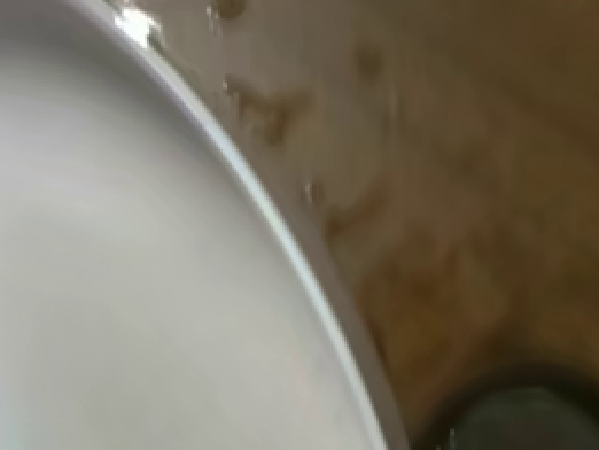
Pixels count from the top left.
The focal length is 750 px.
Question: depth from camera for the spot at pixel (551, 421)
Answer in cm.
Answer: Approx. 26.9 cm

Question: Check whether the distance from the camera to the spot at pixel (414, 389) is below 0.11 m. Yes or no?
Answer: No

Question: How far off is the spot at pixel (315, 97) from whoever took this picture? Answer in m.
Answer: Approx. 0.321 m

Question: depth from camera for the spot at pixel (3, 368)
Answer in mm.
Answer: Approx. 134 mm

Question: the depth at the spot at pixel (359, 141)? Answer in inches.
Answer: Approx. 12.3 in

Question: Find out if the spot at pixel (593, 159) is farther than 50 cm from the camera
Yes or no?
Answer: No

